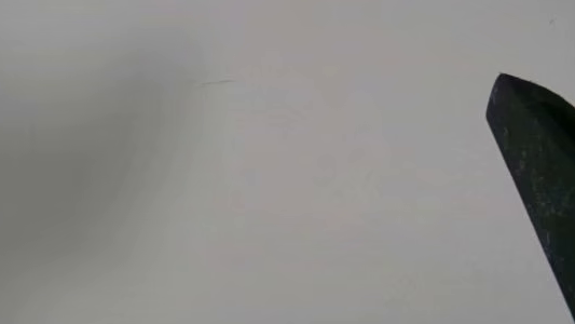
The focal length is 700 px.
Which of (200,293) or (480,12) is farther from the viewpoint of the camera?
(480,12)

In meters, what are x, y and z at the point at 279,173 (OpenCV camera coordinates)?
(-0.004, 0.004, 0.259)

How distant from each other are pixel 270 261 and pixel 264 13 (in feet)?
0.306

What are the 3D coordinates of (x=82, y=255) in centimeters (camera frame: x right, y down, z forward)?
(-7.5, 3.4, 24.7)

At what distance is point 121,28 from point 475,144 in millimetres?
139

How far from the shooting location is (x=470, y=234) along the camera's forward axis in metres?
0.264

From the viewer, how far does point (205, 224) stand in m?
0.254

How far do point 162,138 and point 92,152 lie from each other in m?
0.027

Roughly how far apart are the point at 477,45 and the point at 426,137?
0.041 m

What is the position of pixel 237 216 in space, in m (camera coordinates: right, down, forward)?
(-0.019, 0.020, 0.256)

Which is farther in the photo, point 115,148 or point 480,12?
point 480,12

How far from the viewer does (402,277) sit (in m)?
0.260

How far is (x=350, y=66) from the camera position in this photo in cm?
26.8

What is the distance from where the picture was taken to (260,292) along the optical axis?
0.253 metres

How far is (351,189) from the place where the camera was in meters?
0.262

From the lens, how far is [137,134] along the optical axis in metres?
0.255

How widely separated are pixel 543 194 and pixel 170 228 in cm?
16.1

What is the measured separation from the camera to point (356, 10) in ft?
0.889

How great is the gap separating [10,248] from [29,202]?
0.018 m

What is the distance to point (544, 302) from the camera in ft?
0.867

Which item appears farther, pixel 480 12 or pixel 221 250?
pixel 480 12
